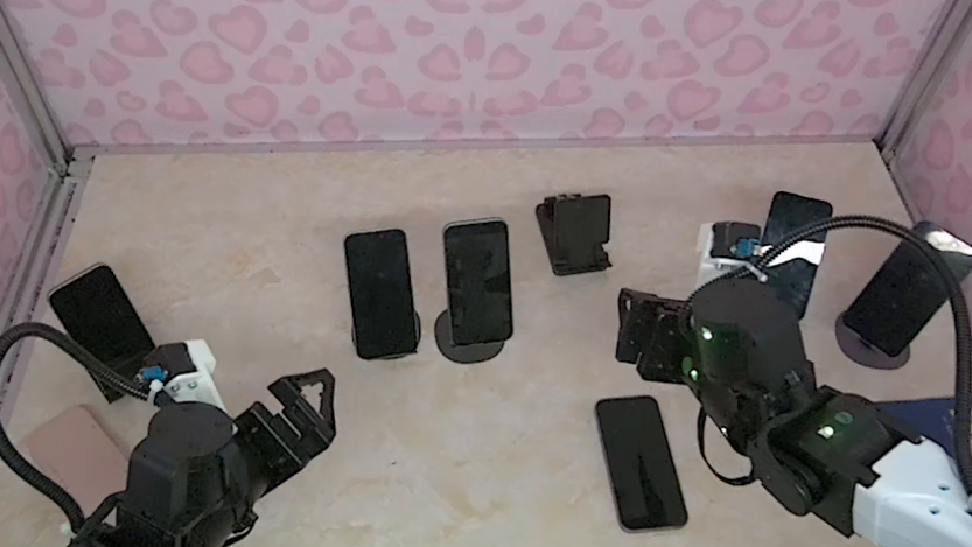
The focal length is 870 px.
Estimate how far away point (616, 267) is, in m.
1.093
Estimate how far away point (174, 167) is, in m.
1.216
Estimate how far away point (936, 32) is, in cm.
112.2
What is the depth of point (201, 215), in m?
1.157
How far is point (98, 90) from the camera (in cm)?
118.0
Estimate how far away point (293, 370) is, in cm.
101.5
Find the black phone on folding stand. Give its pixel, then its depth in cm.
(633, 450), 93.6 cm
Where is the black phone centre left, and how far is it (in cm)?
(382, 295), 96.8 cm
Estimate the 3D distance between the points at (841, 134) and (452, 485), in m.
0.788
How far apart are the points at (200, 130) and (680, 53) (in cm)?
67.0
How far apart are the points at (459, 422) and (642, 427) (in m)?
0.200
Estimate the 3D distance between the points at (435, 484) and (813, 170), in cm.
69.8
